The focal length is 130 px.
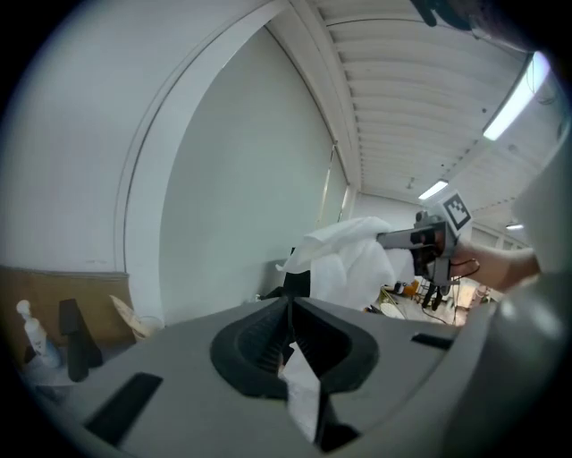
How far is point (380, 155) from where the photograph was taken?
220.1 cm

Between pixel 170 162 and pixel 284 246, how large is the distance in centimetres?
115.7

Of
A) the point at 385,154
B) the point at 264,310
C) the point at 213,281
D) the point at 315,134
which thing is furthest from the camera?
the point at 385,154

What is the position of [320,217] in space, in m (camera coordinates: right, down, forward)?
(0.515, -0.194, 2.069)

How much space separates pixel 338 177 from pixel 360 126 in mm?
1021

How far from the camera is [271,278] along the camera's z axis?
1.259 m

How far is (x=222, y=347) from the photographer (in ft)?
0.136

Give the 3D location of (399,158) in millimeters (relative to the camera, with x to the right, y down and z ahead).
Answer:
(2200, -1412, 2020)

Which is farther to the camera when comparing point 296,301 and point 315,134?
point 315,134

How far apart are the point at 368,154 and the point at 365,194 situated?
1.984 metres

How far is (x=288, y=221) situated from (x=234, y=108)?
97.5 cm

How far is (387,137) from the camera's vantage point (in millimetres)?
1649

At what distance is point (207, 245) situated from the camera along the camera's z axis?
0.649 m

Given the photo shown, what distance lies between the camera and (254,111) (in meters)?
0.633

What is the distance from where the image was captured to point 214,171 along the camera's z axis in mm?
575

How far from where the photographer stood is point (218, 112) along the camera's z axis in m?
0.479

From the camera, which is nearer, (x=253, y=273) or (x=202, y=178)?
(x=202, y=178)
